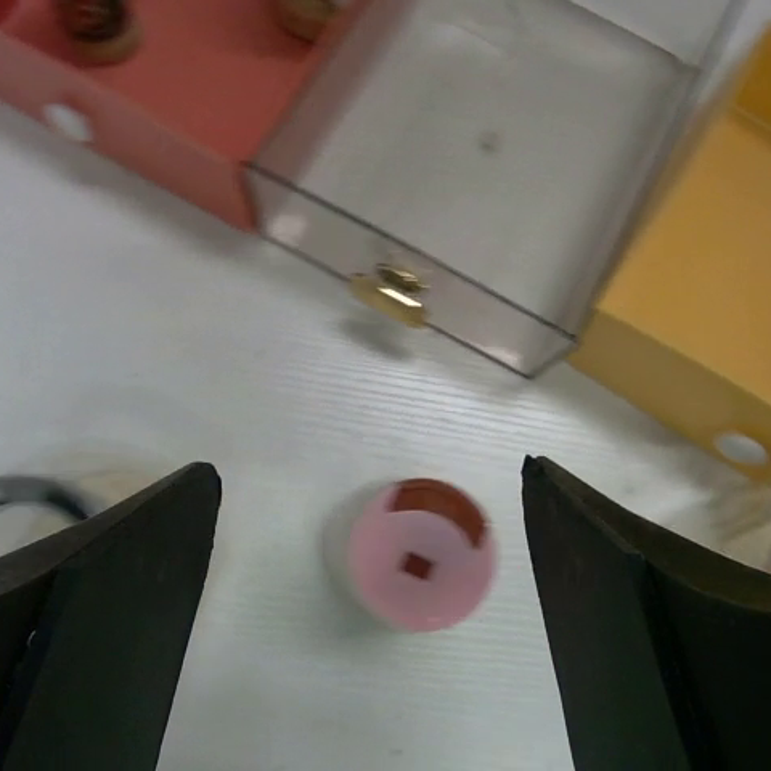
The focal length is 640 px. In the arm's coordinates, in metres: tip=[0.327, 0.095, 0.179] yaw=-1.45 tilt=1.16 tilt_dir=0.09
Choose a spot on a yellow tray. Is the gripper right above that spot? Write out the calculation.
Yellow tray: pixel (747, 320)
Where the gripper would land: (357, 523)
Error right in the picture ≈ 0.207 m
Error up in the picture ≈ 0.105 m
Picture right, in the arm's axes = (cos(yaw), sin(yaw)) = (cos(-1.45), sin(-1.45)) = (0.121, -0.993)
Picture up, in the arm's axes = (-sin(yaw), cos(yaw)) = (0.993, 0.121)
Move = error right · picture right + error up · picture up = 0.207 · (0.121, -0.993) + 0.105 · (0.993, 0.121) = (0.129, -0.193) m
Target = tip + move = (0.327, 0.095) + (0.129, -0.193) = (0.456, -0.098) m
Length of the move = √(0.129² + (-0.193)²) = 0.232 m
Lined up (within 0.02 m)? 0.232 ≥ 0.02, so no
